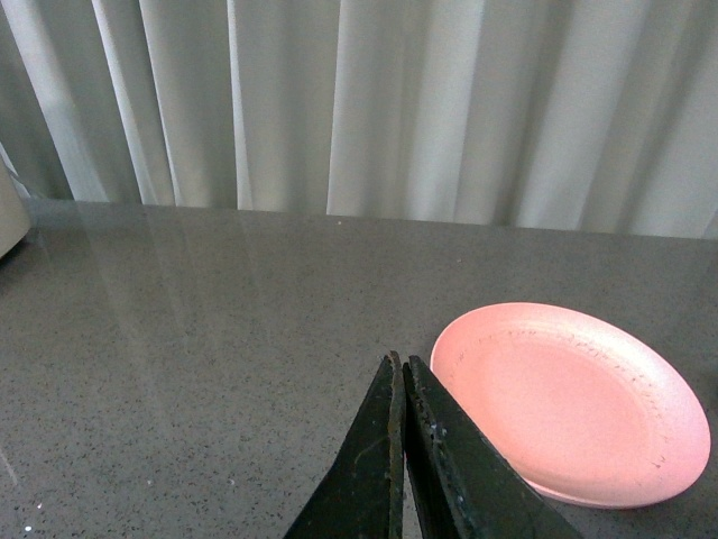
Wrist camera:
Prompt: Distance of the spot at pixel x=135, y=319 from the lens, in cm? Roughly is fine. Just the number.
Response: 51

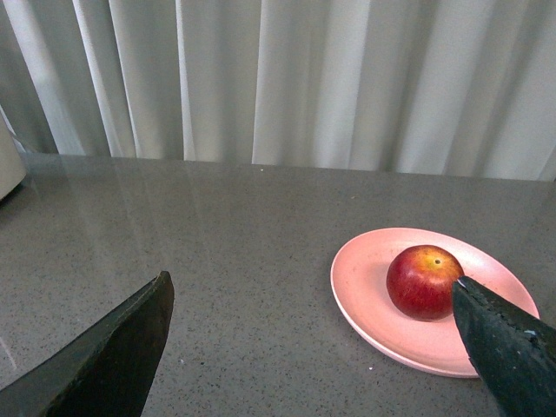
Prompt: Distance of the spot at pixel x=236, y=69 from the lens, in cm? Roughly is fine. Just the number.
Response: 67

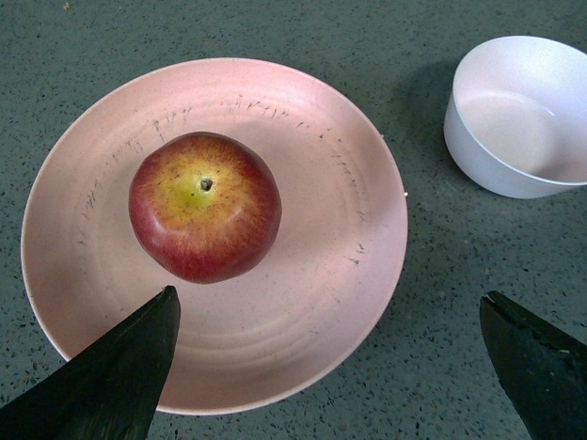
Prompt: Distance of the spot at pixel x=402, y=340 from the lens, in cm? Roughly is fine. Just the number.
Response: 22

